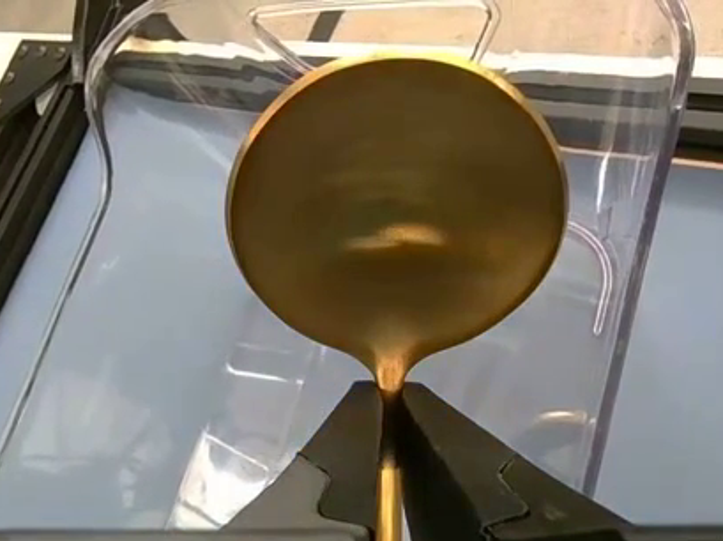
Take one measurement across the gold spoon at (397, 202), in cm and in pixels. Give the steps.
Physical span ~ 5.8 cm
Opposite edges: (281, 318), (513, 87)
Span in the image = sqrt((513 - 281)**2 + (318 - 87)**2) = 327 px
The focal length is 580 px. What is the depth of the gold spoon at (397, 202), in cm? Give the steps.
Depth = focal length * physical span / span in the image = 580 * 5.8 / 327 = 10.3 cm
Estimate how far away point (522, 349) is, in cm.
20.7
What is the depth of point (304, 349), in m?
0.245
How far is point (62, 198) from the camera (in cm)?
34.4
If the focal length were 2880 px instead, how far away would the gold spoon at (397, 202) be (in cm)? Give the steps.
Depth = focal length * physical span / span in the image = 2880 * 5.8 / 327 = 51.1 cm
